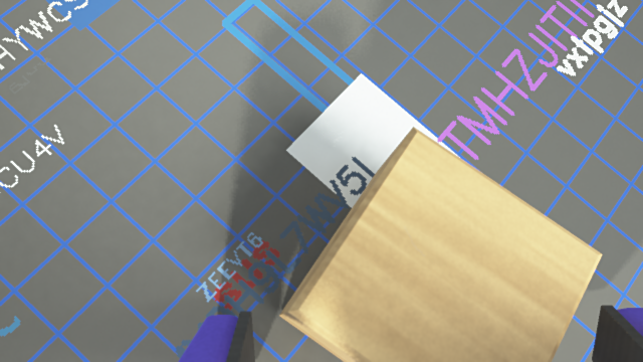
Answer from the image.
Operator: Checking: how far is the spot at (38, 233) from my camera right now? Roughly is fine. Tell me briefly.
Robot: Estimated at 106 mm.
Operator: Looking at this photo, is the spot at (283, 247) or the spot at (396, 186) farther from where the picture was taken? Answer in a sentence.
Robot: My answer is the spot at (283, 247).
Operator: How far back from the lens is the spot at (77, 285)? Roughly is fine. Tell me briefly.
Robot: Around 104 mm.
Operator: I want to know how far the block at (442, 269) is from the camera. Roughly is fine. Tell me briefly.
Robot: 84 mm from the camera.
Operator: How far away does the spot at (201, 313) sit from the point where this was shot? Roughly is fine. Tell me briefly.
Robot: Depth: 106 mm.
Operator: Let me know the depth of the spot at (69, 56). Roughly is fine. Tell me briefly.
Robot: About 118 mm.
